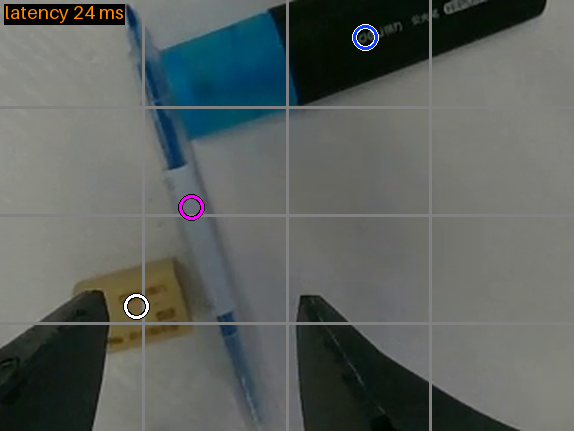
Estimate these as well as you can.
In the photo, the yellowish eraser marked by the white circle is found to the left of the gripper.
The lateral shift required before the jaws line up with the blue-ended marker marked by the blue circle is four centimetres right.
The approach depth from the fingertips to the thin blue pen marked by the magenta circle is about five centimetres.
